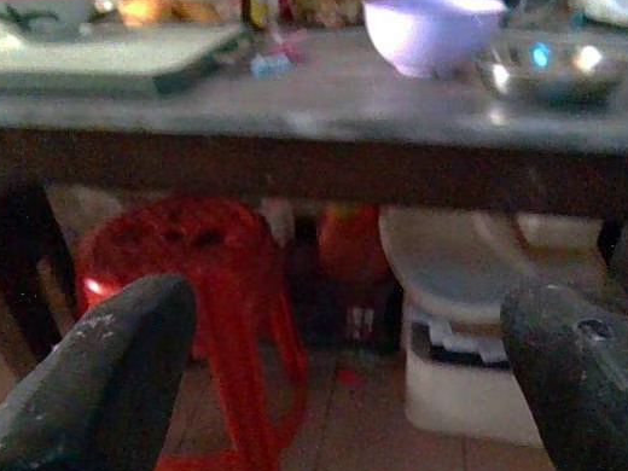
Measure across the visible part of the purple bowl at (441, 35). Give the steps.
Real size ≈ 10.6 cm
Edge pixels: (370, 35), (492, 35)
Size in the image = 492 - 370 = 122 px
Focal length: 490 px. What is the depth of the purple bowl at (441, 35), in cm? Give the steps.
Distance = focal length × real size / size in the image = 490 × 10.6 / 122 = 42.6 cm
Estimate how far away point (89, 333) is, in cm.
7.1
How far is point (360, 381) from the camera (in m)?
1.04
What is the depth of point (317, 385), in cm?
103.4
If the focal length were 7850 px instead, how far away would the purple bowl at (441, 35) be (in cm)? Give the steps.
Distance = focal length × real size / size in the image = 7850 × 10.6 / 122 = 682.0 cm
